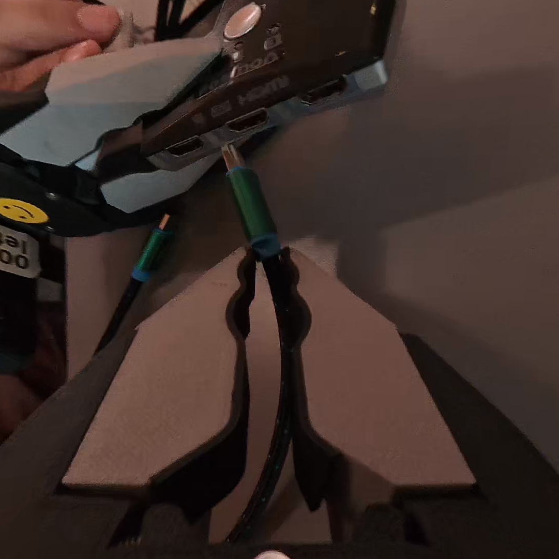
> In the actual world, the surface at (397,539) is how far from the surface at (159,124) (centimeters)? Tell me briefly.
Around 14.5 cm, point to point.
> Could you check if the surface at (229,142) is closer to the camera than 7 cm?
Nope
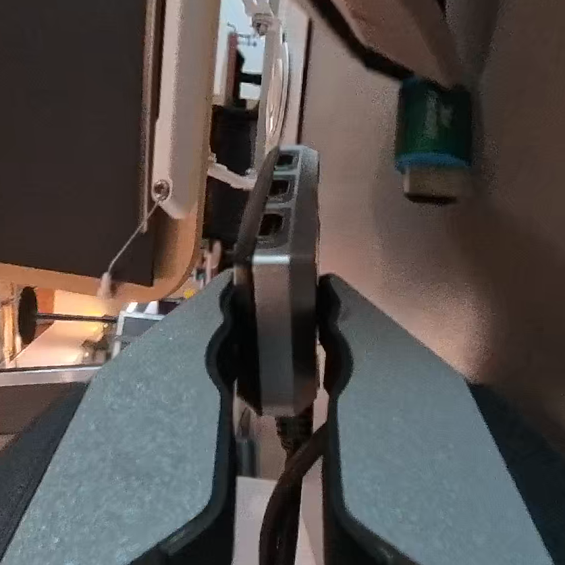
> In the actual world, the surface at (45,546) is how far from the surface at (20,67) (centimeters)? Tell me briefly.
Around 40.8 cm, point to point.
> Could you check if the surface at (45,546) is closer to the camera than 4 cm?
Nope
